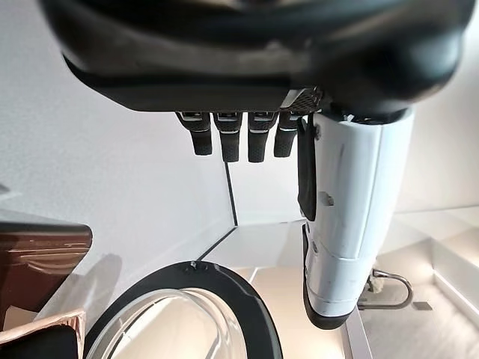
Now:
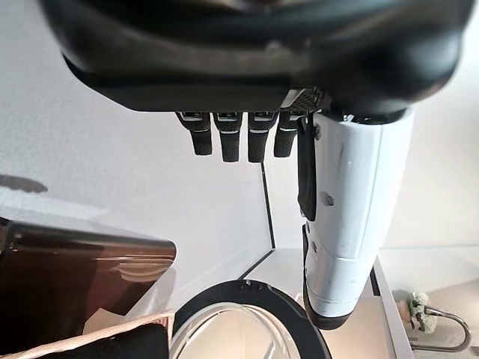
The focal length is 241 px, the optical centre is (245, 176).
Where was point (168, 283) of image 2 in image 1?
[111, 272]
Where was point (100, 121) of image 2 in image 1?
[0, 83]
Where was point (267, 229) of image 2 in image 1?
[229, 207]
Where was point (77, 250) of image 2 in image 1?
out of view
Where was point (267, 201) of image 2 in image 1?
[227, 179]
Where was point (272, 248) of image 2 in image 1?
[234, 226]
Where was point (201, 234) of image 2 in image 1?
[151, 216]
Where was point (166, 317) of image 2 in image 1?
[75, 316]
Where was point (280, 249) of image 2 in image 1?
[243, 226]
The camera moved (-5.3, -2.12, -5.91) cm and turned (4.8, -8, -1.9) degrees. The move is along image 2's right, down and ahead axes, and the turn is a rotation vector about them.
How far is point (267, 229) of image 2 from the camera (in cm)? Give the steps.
Same point in image 1: (229, 207)
Lens distortion: small
Corrected for the turn = (229, 207) rotated by (-4.8, 8, 1.9) degrees = (261, 228)
Disparity in x = 261 - 267 = -6 px, too small to triangulate
Estimated depth ≈ 170.4 cm
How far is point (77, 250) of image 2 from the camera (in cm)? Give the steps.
Same point in image 1: out of view, so can't triangulate
Estimated depth ≈ 31.7 cm
